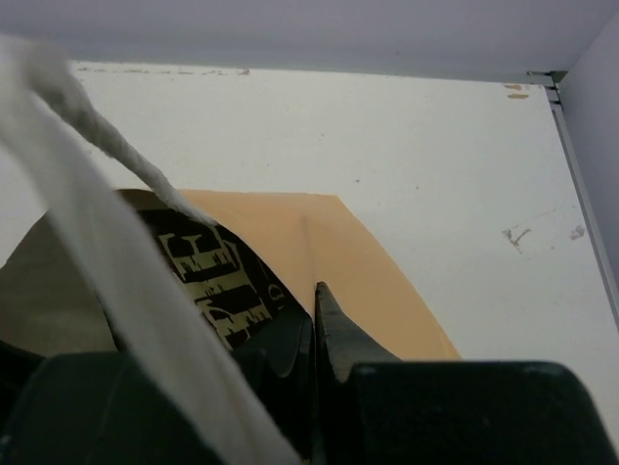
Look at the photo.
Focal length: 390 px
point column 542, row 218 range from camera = 47.2 cm
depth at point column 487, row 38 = 55.4 cm
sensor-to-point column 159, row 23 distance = 55.4 cm
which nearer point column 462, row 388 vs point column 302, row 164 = Point column 462, row 388
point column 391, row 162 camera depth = 50.2 cm
